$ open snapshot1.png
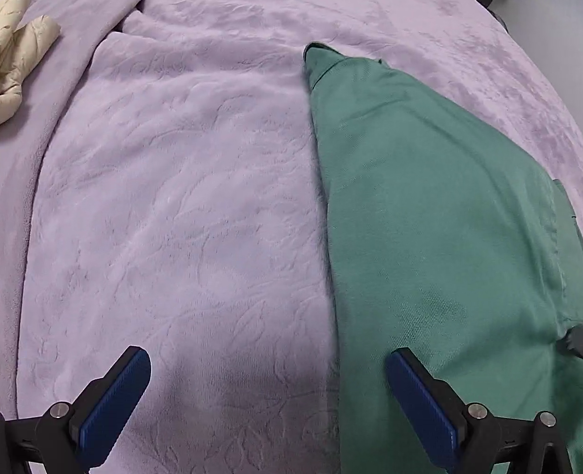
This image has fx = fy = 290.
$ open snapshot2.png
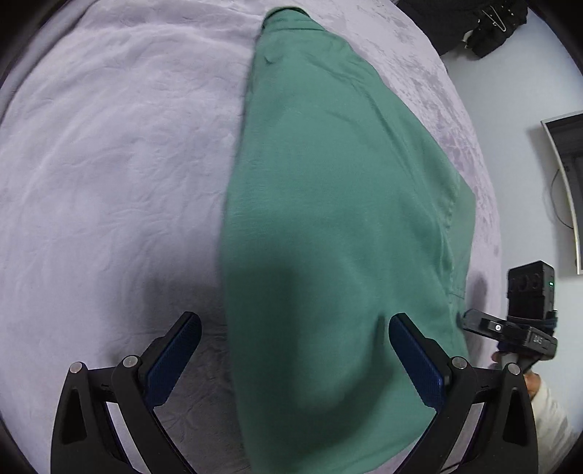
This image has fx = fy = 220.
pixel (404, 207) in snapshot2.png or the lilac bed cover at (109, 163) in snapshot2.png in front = the lilac bed cover at (109, 163) in snapshot2.png
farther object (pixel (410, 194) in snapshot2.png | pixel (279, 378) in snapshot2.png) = pixel (410, 194) in snapshot2.png
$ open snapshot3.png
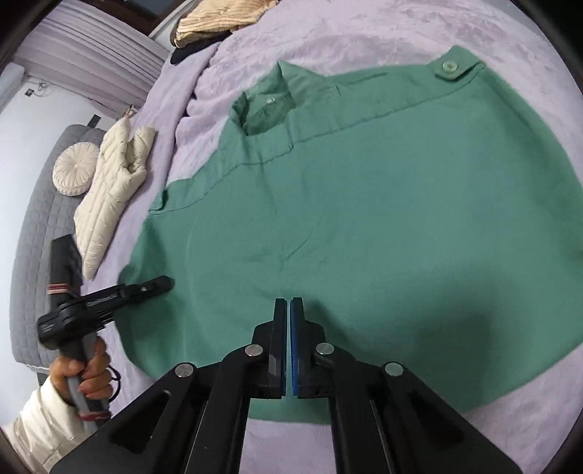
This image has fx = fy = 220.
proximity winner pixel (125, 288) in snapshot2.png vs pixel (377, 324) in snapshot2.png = pixel (125, 288) in snapshot2.png
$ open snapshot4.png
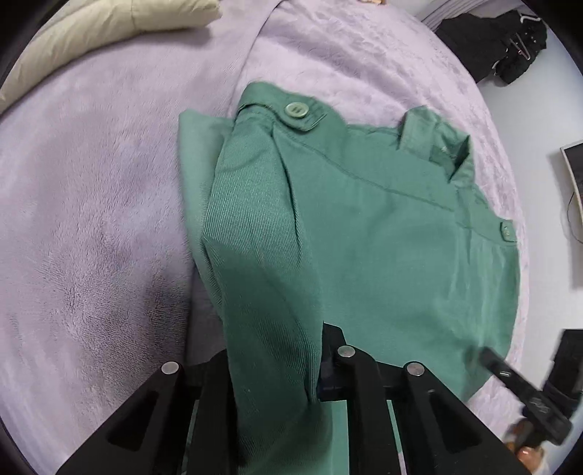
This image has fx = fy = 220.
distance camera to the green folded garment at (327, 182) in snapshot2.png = 140 millimetres
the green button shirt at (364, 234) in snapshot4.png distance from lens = 159 millimetres
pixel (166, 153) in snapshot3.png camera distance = 388 millimetres
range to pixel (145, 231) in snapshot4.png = 122 millimetres
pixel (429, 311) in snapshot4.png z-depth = 171 millimetres
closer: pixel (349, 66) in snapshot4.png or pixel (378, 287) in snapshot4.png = pixel (378, 287) in snapshot4.png
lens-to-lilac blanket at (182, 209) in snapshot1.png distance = 182 millimetres
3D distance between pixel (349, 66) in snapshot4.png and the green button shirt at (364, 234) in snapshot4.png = 229 millimetres
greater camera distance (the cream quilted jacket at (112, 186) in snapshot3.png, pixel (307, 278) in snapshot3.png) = the cream quilted jacket at (112, 186) in snapshot3.png
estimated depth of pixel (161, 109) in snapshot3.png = 484 millimetres
